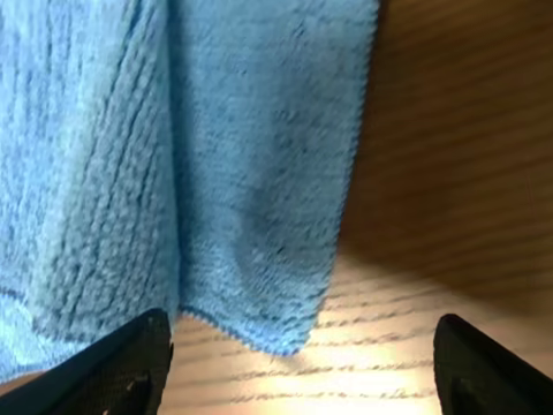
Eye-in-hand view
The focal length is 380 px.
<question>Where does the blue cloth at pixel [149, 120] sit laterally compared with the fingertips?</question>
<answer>Left by 4.4 cm</answer>
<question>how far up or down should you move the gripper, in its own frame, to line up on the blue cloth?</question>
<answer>Up by 4.9 cm</answer>
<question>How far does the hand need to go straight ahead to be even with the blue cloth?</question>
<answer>About 3.7 cm</answer>
